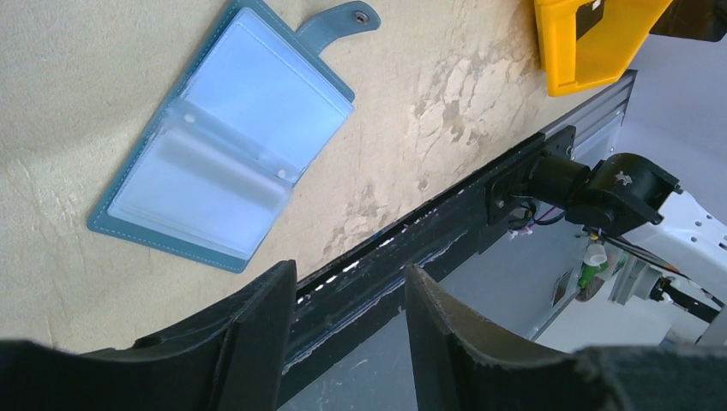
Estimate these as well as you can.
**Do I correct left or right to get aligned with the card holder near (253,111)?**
It's left for the card holder near (253,111).

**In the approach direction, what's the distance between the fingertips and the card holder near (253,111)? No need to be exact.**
Roughly 4 in.

